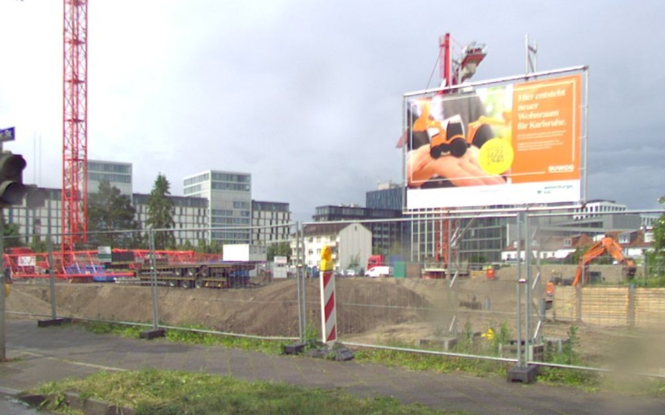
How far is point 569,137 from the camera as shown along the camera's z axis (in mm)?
10864

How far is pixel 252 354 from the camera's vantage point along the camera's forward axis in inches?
404

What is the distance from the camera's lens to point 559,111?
1095cm

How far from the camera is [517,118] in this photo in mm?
11266

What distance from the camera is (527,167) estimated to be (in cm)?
1115

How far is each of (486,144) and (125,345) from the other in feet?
22.5

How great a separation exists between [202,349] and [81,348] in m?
2.06

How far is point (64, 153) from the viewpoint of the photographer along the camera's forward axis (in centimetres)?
7722

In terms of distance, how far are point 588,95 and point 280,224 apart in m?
5.11

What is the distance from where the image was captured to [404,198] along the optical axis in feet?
40.4

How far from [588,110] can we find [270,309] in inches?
1187

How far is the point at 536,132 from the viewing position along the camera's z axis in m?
11.1

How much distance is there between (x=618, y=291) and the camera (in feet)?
132

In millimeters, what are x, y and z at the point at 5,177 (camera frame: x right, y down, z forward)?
(-4754, -437, 9458)

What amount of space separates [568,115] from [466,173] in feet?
5.87

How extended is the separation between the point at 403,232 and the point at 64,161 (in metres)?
74.7

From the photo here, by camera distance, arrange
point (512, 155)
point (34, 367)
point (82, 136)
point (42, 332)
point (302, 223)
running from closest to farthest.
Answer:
point (34, 367) → point (302, 223) → point (512, 155) → point (42, 332) → point (82, 136)

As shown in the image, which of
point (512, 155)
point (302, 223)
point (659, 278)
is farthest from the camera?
point (659, 278)

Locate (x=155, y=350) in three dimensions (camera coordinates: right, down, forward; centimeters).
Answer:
(-292, 228, 1072)

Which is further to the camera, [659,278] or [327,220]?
[659,278]

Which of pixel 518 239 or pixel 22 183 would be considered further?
pixel 22 183

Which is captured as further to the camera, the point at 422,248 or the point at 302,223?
the point at 302,223

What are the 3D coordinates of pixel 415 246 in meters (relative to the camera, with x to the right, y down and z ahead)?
(1.10, 0.52, 9.20)
